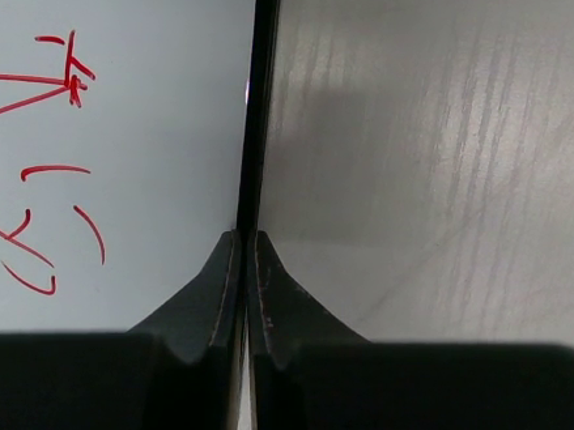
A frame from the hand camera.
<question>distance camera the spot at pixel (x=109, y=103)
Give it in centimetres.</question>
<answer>Roughly 15.3 centimeters.</answer>
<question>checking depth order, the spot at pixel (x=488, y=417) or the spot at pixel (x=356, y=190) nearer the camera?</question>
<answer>It looks like the spot at pixel (x=488, y=417) is nearer.</answer>
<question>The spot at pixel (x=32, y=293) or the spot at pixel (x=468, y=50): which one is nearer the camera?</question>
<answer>The spot at pixel (x=468, y=50) is closest.</answer>
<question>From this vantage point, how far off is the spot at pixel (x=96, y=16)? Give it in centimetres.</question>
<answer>I'd say 14.6 centimeters.</answer>
